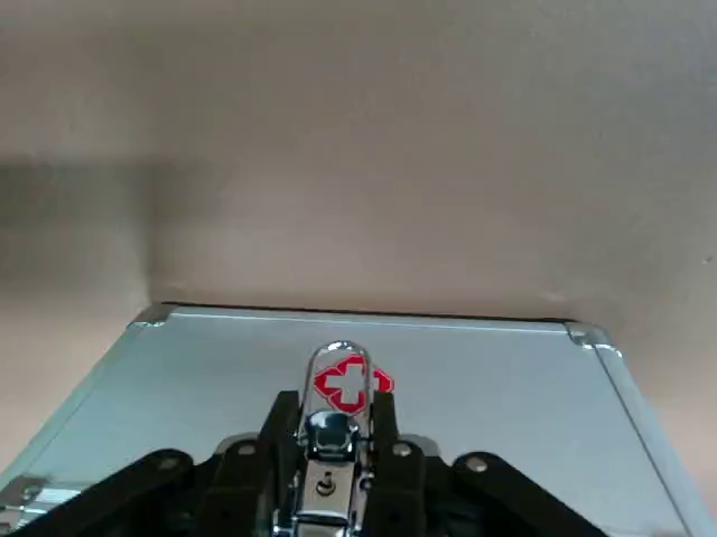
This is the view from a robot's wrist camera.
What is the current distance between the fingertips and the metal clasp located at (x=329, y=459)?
17 mm
